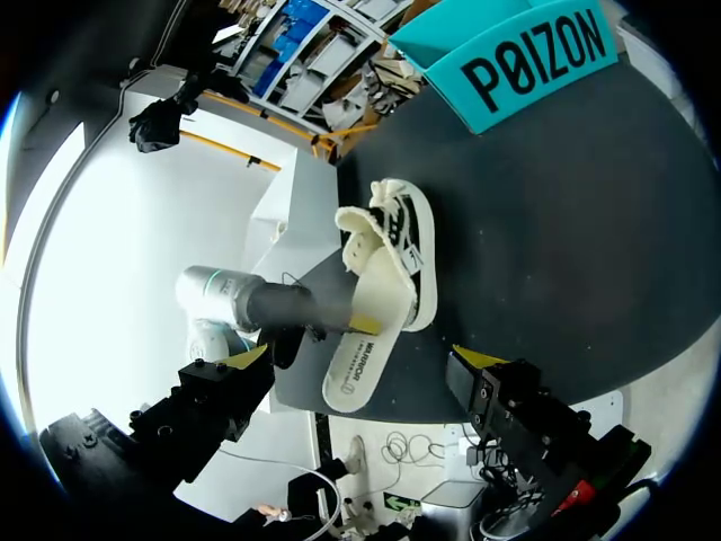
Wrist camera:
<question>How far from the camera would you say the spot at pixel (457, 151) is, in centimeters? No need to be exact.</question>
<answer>36 centimeters.</answer>
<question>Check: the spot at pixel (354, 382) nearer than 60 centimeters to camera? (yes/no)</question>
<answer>Yes.</answer>
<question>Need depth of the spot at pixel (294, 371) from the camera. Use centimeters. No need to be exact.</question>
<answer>60 centimeters.</answer>
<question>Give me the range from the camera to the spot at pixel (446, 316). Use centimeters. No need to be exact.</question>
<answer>31 centimeters.</answer>
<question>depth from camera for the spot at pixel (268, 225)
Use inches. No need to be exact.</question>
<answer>33 inches.</answer>
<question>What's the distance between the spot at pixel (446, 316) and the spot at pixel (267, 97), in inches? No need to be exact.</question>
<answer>98 inches.</answer>
